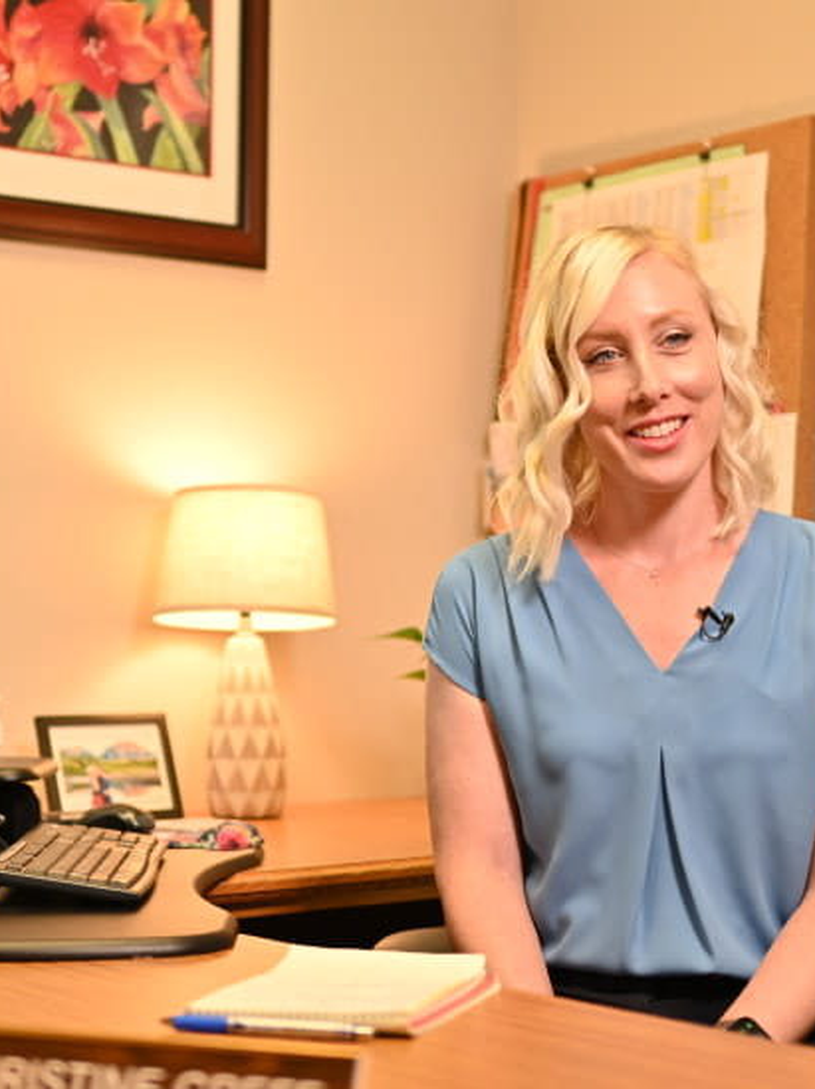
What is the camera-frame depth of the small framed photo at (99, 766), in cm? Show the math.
Edges: (38, 750), (172, 750)
True size across the view ≈ 20.5 cm
Size in pixels = 172 - 38 = 134 px
Focal length ≈ 1710 px
Distance = focal length · true size / size in pixels = 1710 · 20.5 / 134 = 261.6 cm
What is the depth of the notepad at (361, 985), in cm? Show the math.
Edges: (185, 1011), (498, 984)
True size across the view ≈ 19.8 cm
Size in pixels = √((498 - 185)² + (1011 - 984)²) = 314 px
Distance = focal length · true size / size in pixels = 1710 · 19.8 / 314 = 107.8 cm
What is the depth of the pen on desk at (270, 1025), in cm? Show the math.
Edges: (166, 1021), (375, 1031)
True size across the view ≈ 12.1 cm
Size in pixels = √((375 - 166)² + (1031 - 1021)²) = 209 px
Distance = focal length · true size / size in pixels = 1710 · 12.1 / 209 = 99.0 cm
